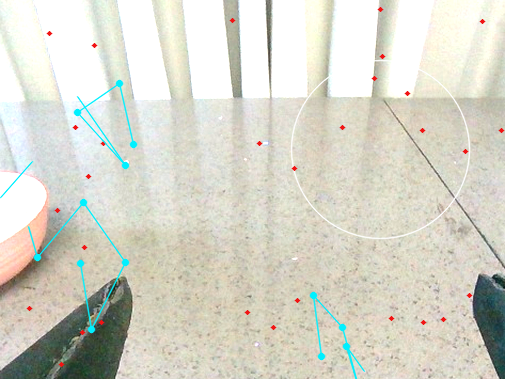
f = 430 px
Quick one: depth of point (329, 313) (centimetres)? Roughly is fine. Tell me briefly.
The range from the camera to point (329, 313) is 30 centimeters.
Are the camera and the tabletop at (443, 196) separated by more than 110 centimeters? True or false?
false
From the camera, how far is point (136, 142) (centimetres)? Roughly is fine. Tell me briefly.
The picture puts point (136, 142) at a depth of 57 centimeters.
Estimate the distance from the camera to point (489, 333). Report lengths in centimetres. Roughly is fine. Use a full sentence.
The distance between the camera and point (489, 333) comes out to 9 centimeters.
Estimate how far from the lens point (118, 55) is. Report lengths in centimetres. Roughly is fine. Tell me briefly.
The z-distance from the camera to point (118, 55) is 71 centimeters.
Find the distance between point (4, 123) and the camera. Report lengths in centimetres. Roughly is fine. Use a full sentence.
From where the picture was taken, point (4, 123) is about 64 centimeters away.
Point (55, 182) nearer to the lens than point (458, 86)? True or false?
true
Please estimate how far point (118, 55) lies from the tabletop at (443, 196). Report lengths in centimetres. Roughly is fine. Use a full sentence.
The 3D distance between point (118, 55) and the tabletop at (443, 196) comes to 55 centimeters.
